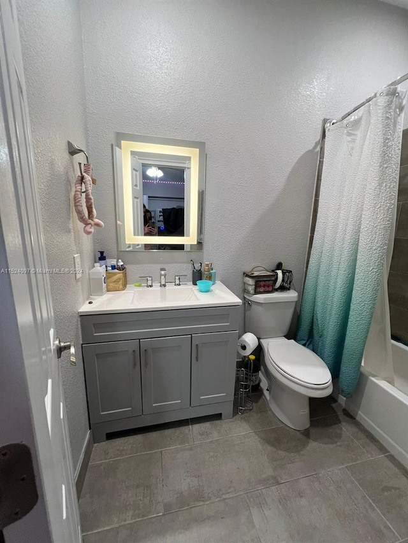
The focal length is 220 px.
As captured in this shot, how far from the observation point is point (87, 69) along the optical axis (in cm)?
137

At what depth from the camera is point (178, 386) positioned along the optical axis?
4.66 feet

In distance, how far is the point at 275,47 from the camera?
62.4 inches

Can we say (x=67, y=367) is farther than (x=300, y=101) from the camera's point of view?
No

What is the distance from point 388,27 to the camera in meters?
1.72

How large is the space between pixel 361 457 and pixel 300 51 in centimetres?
271

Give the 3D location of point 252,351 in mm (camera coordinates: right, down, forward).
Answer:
(337, 559, 1569)

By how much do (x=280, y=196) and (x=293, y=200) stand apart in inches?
5.0

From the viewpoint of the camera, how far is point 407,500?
1.12m

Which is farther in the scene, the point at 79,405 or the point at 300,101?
the point at 300,101

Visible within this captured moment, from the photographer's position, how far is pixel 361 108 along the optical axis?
56.6 inches

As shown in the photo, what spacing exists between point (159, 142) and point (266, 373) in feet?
6.26

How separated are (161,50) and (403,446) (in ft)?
9.20

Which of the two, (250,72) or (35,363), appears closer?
(35,363)

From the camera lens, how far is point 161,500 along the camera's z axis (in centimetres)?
109

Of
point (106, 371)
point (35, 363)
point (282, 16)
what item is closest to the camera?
point (35, 363)

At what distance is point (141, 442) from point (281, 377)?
949 mm

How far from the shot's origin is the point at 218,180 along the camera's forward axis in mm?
1676

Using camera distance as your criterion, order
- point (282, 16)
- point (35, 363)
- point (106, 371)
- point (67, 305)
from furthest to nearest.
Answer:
point (282, 16), point (106, 371), point (67, 305), point (35, 363)

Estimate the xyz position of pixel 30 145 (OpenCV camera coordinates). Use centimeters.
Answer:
(-42, -30, 54)

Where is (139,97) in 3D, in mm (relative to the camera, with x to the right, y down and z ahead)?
(-416, -1131, 1454)

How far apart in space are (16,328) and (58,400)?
0.50m

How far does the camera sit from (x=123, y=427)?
1383 millimetres
